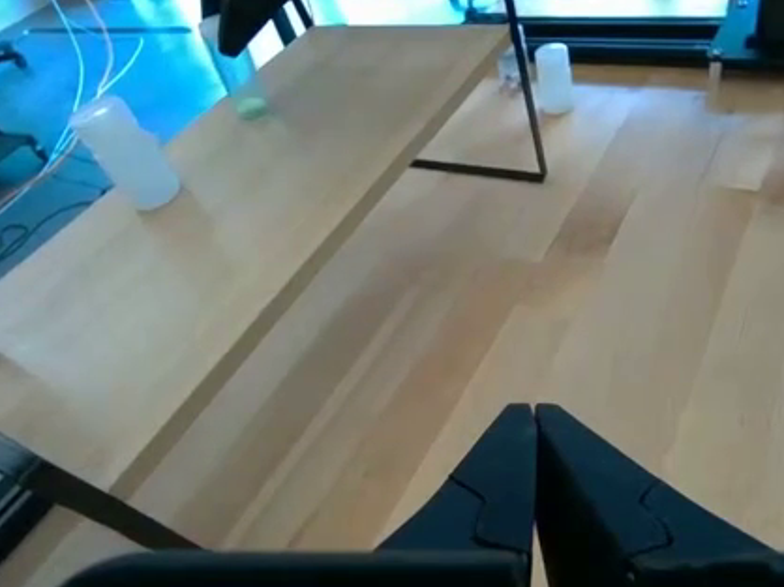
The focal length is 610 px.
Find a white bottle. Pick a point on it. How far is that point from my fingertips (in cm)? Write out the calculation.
Where the fingertips would meet: pixel (530, 442), depth ≈ 11.0 cm
White bottle: pixel (124, 149), depth ≈ 35.6 cm
Ahead = object depth − fingertip depth = 35.6 − 11.0 = 24.6 cm
Right of the fingertips ≈ -21.7 cm
Down from the fingertips ≈ -13.0 cm
Total distance = √(ahead² + right² + down²) = √(24.6² + (-21.7)² + (-13.0)²) = 35.3 cm
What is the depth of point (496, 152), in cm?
60.9
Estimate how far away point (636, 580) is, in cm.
5.6
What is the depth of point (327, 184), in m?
0.356
